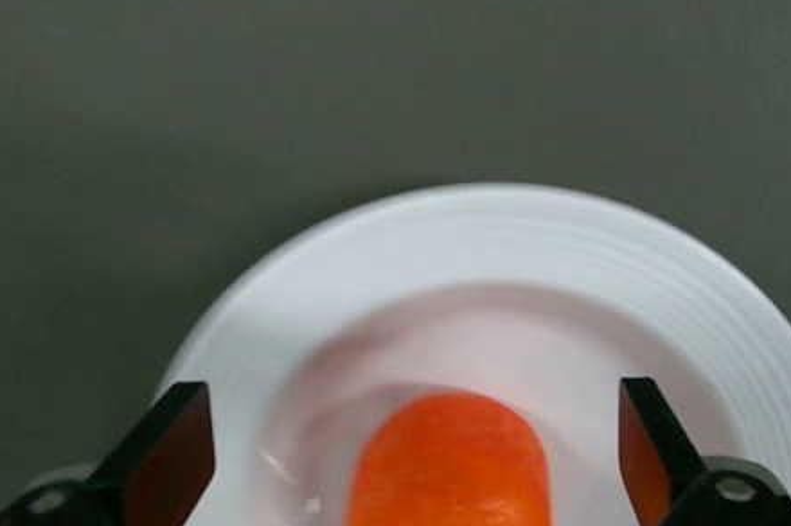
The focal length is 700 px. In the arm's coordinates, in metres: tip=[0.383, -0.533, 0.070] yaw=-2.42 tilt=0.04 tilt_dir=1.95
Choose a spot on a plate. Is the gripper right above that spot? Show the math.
Plate: at (525, 297)
Going straight down, the gripper lands at: (432, 330)
Error right in the image ≈ 0.030 m
Error up in the image ≈ 0.014 m
Image right, in the arm's axes = (cos(yaw), sin(yaw)) = (cos(-2.42), sin(-2.42)) = (-0.751, -0.661)
Image up, in the arm's axes = (-sin(yaw), cos(yaw)) = (0.661, -0.751)
Move = error right × image right + error up × image up = 0.030 × (-0.751, -0.661) + 0.014 × (0.661, -0.751) = (-0.013, -0.030) m
New position = tip + move = (0.383, -0.533) + (-0.013, -0.030) = (0.370, -0.563) m
Length of the move = √((-0.013)² + (-0.030)²) = 0.033 m
Lined up (within 0.02 m)? 0.033 ≥ 0.02, so no
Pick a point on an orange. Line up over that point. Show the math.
Orange: at (450, 505)
Going straight down, the gripper lands at: (432, 330)
Error right in the image ≈ 0.006 m
Error up in the image ≈ -0.029 m
Image right, in the arm's axes = (cos(yaw), sin(yaw)) = (cos(-2.42), sin(-2.42)) = (-0.751, -0.661)
Image up, in the arm's axes = (-sin(yaw), cos(yaw)) = (0.661, -0.751)
Move = error right × image right + error up × image up = 0.006 × (-0.751, -0.661) + (-0.029) × (0.661, -0.751) = (-0.024, 0.018) m
New position = tip + move = (0.383, -0.533) + (-0.024, 0.018) = (0.359, -0.515) m
Length of the move = √((-0.024)² + 0.018²) = 0.030 m
Lined up to begin with (within 0.02 m)? 0.030 ≥ 0.02, so no
